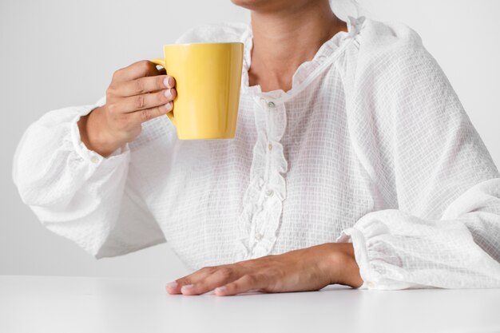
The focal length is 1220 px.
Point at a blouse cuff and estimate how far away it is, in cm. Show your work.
Location: (83, 147)
Edge pixels: (77, 109), (102, 160)
Apparent size = sqrt((102 - 77)**2 + (160 - 109)**2) = 57 px
Physical size ~ 7.3 cm
Distance = focal length * physical size / apparent size = 1220 * 7.3 / 57 = 156.2 cm
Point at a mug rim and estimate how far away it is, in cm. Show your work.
Location: (203, 43)
Edge pixels: (163, 45), (243, 42)
Apparent size = sqrt((243 - 163)**2 + (45 - 42)**2) = 80 px
Physical size ~ 8.7 cm
Distance = focal length * physical size / apparent size = 1220 * 8.7 / 80 = 132.7 cm
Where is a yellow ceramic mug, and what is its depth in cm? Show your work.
Location: (204, 88)
Edge pixels: (202, 43), (208, 138)
Apparent size = sqrt((208 - 202)**2 + (138 - 43)**2) = 95 px
Physical size ~ 10.5 cm
Distance = focal length * physical size / apparent size = 1220 * 10.5 / 95 = 134.8 cm
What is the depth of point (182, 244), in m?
1.67
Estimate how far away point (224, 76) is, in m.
1.34
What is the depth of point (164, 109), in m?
1.38
